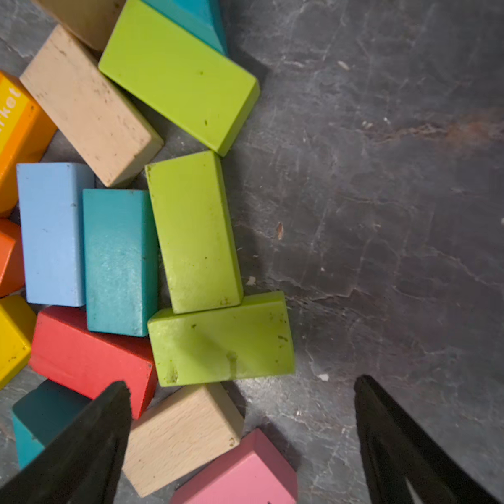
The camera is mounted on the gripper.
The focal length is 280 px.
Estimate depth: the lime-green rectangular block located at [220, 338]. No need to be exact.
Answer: 0.12 m
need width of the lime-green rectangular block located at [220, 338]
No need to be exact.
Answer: 0.03 m
